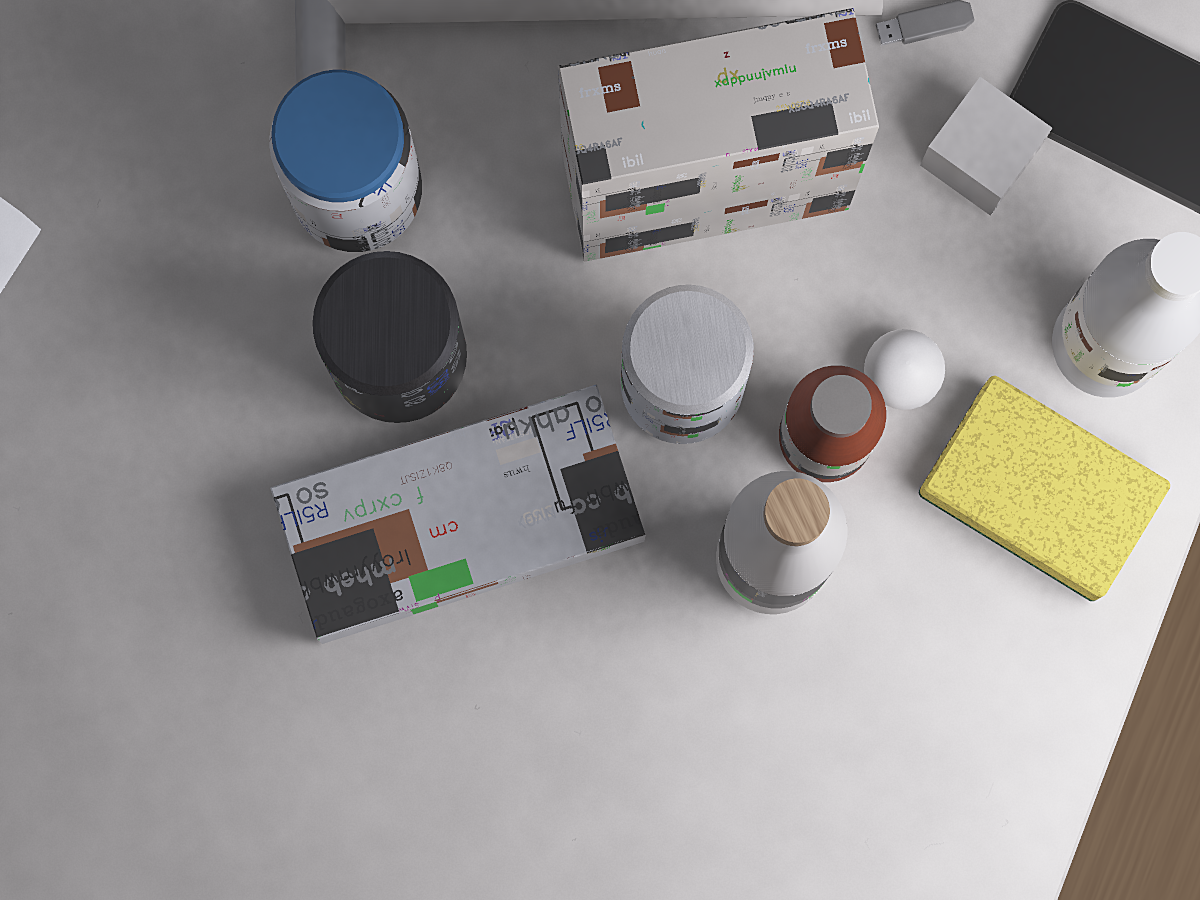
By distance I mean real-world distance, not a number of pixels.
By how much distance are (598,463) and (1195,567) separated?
1041 millimetres

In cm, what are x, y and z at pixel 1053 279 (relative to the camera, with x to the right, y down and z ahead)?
(24.4, -9.2, 178.5)

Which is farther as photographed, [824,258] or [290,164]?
[824,258]

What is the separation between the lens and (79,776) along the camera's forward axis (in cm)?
175.1

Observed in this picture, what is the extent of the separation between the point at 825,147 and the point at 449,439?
0.874ft

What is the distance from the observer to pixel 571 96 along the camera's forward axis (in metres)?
1.592

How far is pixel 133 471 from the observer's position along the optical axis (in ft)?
5.814

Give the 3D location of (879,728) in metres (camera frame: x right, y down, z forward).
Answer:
(0.148, 0.147, 1.754)

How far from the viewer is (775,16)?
5.881 ft

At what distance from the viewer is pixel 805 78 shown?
1594 millimetres

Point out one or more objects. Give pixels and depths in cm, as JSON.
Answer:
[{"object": "sponge", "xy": [1044, 489], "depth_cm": 173.8}, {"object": "can", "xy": [390, 336], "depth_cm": 167.0}]

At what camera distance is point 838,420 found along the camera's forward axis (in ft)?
5.439

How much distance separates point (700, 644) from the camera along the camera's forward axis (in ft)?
5.774

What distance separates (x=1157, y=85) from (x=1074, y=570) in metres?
0.272

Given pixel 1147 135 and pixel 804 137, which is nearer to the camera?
pixel 804 137

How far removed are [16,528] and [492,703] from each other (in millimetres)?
271

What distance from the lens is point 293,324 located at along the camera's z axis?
1782 millimetres

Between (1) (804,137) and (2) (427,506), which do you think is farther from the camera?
(2) (427,506)
